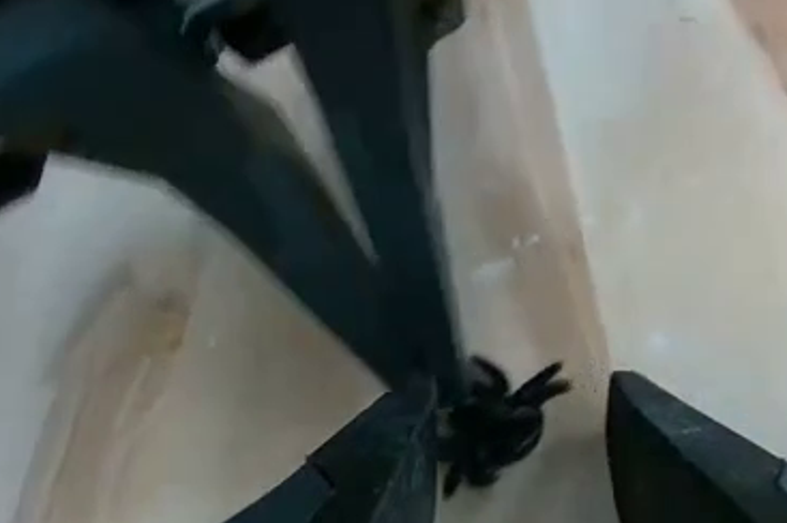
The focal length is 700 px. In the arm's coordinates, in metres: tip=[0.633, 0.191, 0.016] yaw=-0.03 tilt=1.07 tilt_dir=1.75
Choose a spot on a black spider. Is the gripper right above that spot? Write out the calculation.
Black spider: pixel (492, 434)
Spot straight below the gripper: (543, 426)
Error right in the picture ≈ -0.009 m
Error up in the picture ≈ -0.001 m
Picture right, in the arm's axes = (cos(yaw), sin(yaw)) = (cos(-0.03), sin(-0.03)) = (1.000, -0.030)
Picture up, in the arm's axes = (-sin(yaw), cos(yaw)) = (0.030, 1.000)
Move = error right × picture right + error up × picture up = -0.009 × (1.000, -0.030) + (-0.001) × (0.030, 1.000) = (-0.009, -0.001) m
Goal = tip + move = (0.633, 0.191) + (-0.009, -0.001) = (0.624, 0.190) m
Length of the move = √((-0.009)² + (-0.001)²) = 0.009 m
Lined up (within 0.02 m)? 0.009 < 0.02, so yes
